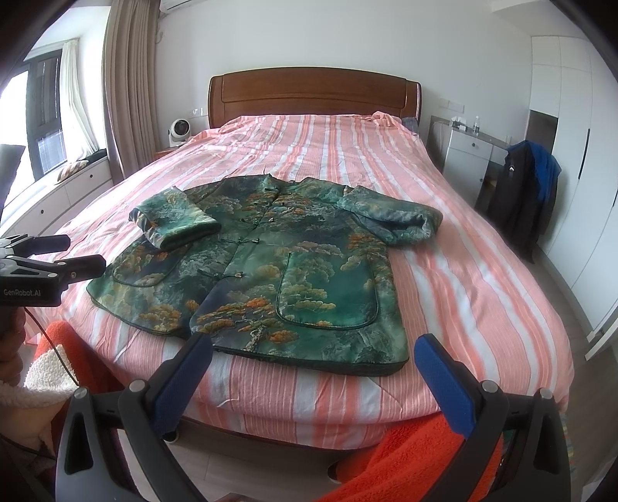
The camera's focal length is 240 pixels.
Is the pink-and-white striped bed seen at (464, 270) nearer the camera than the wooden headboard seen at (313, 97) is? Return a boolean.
true
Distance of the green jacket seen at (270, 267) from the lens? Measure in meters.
Somewhere near 0.373 m.
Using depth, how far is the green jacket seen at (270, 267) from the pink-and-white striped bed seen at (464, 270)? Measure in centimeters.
It comes to 38.8 cm.
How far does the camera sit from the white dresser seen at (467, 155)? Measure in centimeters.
It's about 155.1 cm away.
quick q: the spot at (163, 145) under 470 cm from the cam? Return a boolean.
true
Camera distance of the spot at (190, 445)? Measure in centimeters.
Around 53.9 cm.
